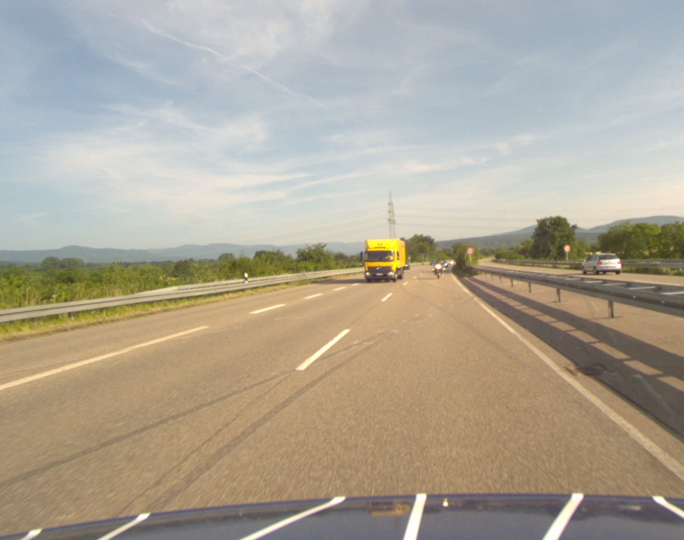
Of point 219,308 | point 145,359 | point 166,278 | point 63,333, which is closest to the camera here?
point 145,359

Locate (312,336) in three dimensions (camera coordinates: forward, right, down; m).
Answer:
(10.88, -0.55, 1.51)

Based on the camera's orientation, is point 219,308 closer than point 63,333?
No

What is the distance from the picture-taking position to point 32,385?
7.72 metres

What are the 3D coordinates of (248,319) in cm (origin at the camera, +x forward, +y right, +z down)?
(1471, -265, 150)

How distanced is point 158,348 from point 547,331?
327 inches

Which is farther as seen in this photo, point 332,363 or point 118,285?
point 118,285

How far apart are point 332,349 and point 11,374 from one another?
207 inches

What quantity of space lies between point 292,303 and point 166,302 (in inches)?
205

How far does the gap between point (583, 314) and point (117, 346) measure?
11.0 m

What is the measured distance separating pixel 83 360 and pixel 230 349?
8.36 feet

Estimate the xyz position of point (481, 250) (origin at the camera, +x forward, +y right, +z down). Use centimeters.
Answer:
(5480, 1757, -238)

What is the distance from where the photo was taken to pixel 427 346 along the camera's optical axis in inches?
345

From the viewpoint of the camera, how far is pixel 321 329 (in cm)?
1196

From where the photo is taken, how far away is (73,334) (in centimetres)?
1469

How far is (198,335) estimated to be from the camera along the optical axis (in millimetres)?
11744

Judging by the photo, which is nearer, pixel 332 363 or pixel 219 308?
pixel 332 363

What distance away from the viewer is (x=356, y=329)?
1160 centimetres

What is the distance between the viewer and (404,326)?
11.6 m

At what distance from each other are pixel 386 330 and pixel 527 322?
3.58 meters

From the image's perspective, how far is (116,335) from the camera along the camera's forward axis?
13.3 metres

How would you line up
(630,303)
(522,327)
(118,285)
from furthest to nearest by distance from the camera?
(118,285)
(522,327)
(630,303)

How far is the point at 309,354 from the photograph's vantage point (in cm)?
875
